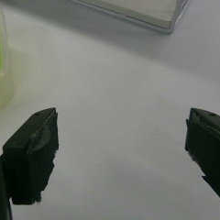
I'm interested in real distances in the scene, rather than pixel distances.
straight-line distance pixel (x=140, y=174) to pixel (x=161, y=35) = 6 inches
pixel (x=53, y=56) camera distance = 9 inches
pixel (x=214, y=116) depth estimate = 3 inches
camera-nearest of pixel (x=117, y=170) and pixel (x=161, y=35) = Pixel (x=117, y=170)
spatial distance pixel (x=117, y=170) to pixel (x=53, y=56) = 6 inches
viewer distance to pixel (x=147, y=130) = 7 inches
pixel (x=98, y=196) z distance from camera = 6 inches
